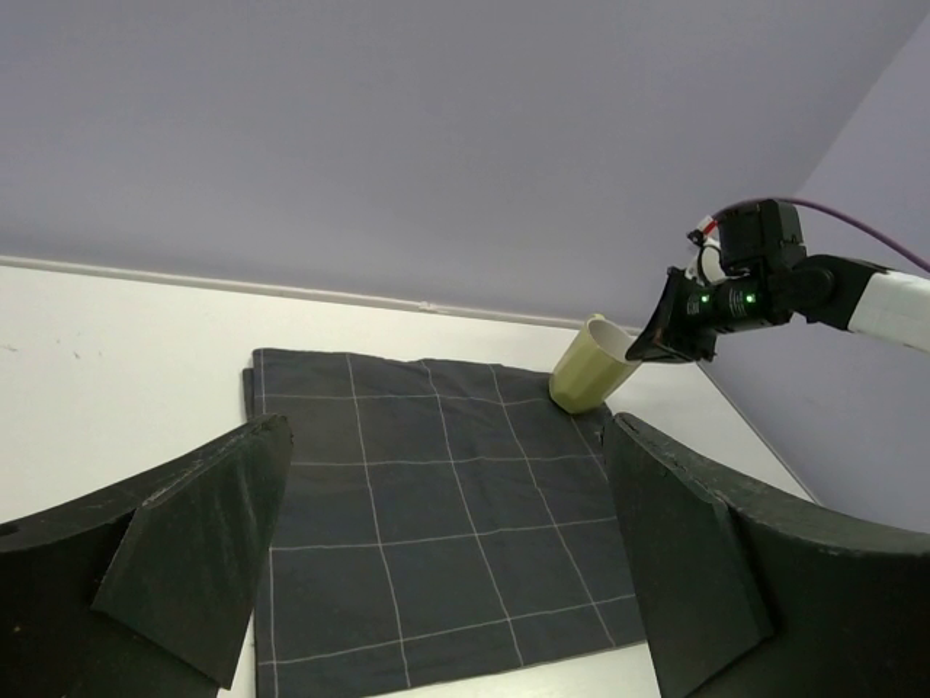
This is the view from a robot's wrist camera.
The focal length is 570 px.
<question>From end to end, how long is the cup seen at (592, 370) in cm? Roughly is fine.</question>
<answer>Roughly 13 cm.</answer>
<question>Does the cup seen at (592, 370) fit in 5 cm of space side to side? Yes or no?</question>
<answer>no</answer>
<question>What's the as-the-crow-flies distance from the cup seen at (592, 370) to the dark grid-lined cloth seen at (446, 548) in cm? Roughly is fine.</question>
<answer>Estimated: 28 cm.</answer>
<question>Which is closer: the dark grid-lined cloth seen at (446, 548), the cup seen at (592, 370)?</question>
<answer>The dark grid-lined cloth.</answer>
